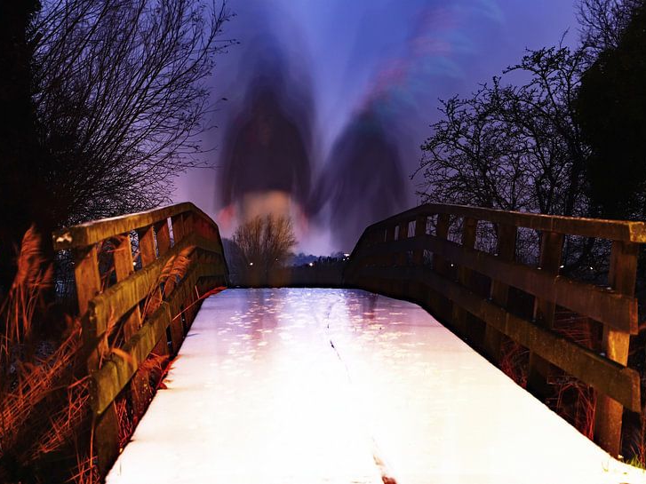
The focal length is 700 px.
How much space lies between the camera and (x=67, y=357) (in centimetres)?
416

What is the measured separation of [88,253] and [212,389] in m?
1.67

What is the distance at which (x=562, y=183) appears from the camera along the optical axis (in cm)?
1713

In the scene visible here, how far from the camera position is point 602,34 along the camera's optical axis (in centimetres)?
1740

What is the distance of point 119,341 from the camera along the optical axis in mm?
8073

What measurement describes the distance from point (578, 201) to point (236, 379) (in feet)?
46.0

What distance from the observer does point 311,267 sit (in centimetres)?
7924

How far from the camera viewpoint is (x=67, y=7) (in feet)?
37.0

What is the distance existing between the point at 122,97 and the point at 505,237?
7.86m

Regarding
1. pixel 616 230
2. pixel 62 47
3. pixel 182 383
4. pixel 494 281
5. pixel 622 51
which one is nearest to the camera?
pixel 616 230

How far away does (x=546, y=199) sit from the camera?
17390mm

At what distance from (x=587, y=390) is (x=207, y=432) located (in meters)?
4.13

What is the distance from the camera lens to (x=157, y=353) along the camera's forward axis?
5.50 m

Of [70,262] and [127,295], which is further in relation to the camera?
[70,262]

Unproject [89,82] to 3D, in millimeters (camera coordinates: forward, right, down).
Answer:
(11258, -3784, -2589)

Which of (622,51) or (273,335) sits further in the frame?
(622,51)

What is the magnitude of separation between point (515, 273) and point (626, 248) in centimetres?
145

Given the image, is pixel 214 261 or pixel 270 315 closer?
pixel 270 315

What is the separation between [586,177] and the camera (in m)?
16.4

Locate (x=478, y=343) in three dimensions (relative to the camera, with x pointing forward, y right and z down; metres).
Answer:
(7.48, 1.65, 1.08)

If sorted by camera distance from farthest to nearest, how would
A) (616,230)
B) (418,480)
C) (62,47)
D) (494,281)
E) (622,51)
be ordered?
(622,51)
(62,47)
(494,281)
(616,230)
(418,480)

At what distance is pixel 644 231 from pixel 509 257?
195cm

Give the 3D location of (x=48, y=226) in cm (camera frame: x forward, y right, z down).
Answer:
(1201, -475, -26)
